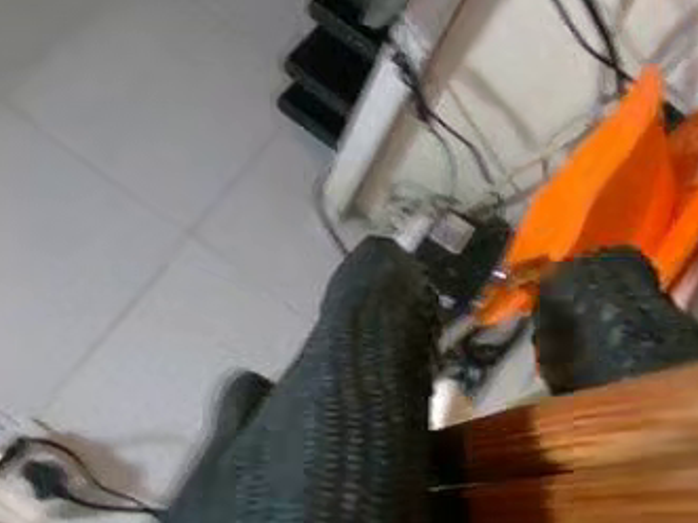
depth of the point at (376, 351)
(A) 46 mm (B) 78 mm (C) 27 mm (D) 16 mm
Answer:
B
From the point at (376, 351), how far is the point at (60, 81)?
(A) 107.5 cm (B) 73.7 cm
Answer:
A
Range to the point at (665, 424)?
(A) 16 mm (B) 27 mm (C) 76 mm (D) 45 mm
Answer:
C
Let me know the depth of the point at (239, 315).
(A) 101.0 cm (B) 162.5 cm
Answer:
A
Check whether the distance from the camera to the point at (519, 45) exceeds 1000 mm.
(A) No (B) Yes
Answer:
A
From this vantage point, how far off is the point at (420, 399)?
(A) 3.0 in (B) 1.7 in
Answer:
A
